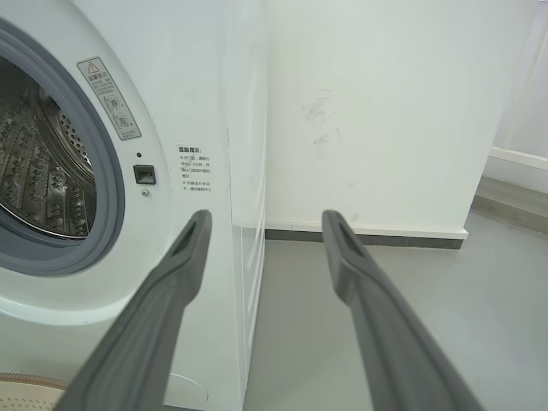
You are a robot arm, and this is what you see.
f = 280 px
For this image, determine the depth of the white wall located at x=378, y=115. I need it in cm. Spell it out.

Eighty-three centimetres.

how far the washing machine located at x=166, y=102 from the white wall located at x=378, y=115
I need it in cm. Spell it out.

Seventy-three centimetres.

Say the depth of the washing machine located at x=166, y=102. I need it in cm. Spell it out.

Twenty-five centimetres.

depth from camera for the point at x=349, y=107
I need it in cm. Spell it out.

Eighty-three centimetres.

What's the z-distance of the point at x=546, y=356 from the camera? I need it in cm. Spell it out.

Sixty-four centimetres.

